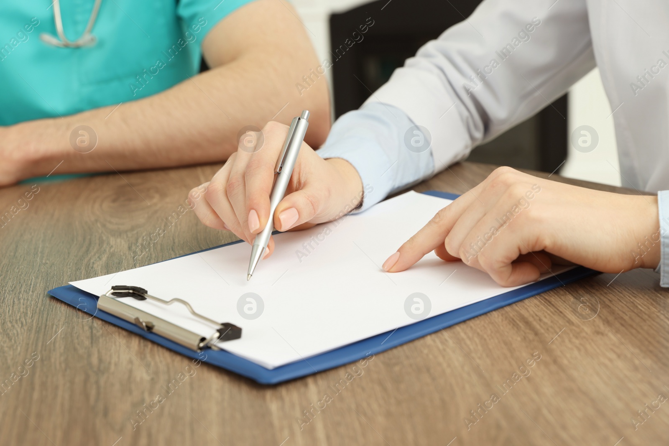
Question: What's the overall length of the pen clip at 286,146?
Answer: It's about 0.042 m long.

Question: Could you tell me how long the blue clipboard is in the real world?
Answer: Estimated 0.302 m.

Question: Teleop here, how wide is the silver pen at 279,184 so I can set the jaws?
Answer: It's about 0.010 m across.

